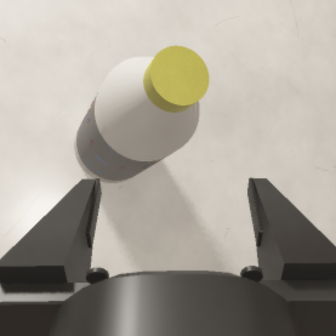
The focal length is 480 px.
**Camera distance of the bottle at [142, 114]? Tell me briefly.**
The range from the camera to the bottle at [142, 114] is 24.8 centimetres.

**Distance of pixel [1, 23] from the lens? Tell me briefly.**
From where the picture was taken, pixel [1, 23] is about 37.8 centimetres away.

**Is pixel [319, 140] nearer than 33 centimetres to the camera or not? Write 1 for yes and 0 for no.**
0

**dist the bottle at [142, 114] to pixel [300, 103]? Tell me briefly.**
A string stretched from the bottle at [142, 114] to pixel [300, 103] would measure 24.9 centimetres.

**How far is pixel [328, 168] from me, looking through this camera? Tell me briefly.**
In camera coordinates, pixel [328, 168] has a depth of 44.9 centimetres.

